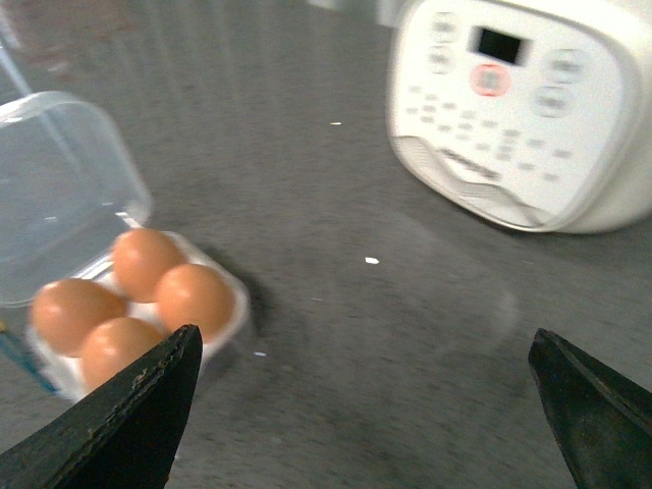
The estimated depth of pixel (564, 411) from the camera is 9 cm.
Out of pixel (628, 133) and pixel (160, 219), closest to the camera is pixel (628, 133).
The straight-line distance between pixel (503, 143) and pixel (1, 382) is 34 cm.
